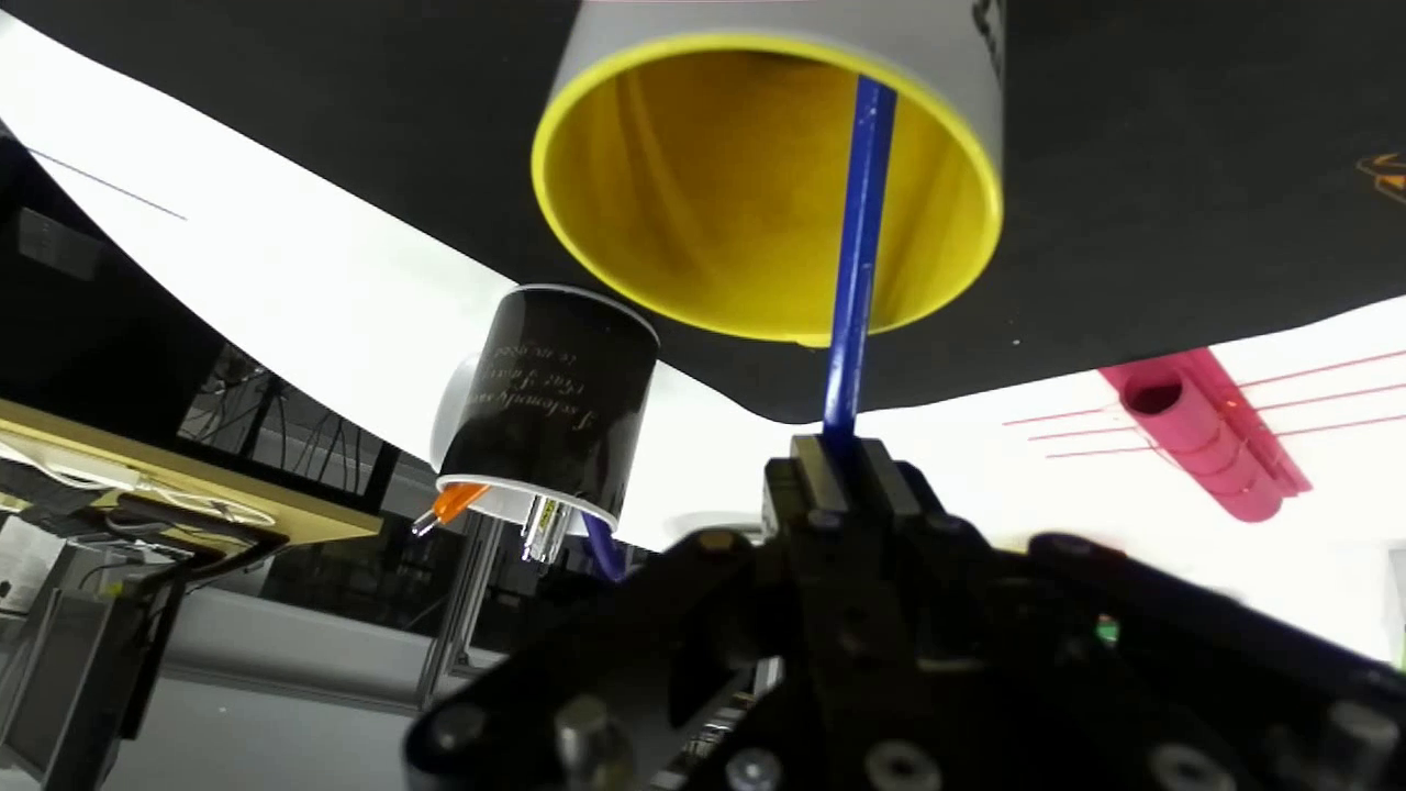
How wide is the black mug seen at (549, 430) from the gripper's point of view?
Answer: About 8.2 cm.
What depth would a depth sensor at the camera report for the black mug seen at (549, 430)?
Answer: About 33.3 cm.
